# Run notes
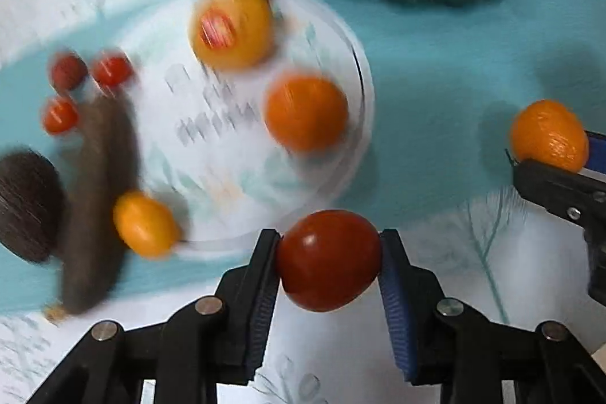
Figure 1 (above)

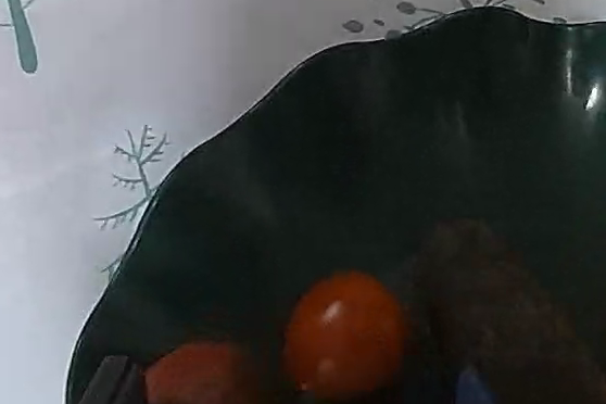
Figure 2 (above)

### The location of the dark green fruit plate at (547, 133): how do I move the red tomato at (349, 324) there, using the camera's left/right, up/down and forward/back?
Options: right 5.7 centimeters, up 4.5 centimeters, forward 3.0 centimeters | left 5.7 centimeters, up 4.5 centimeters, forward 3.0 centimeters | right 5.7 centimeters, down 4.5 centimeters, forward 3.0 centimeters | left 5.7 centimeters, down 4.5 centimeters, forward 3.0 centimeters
right 5.7 centimeters, up 4.5 centimeters, forward 3.0 centimeters

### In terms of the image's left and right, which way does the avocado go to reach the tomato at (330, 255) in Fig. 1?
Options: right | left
right

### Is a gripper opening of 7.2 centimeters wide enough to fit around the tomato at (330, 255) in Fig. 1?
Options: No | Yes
Yes

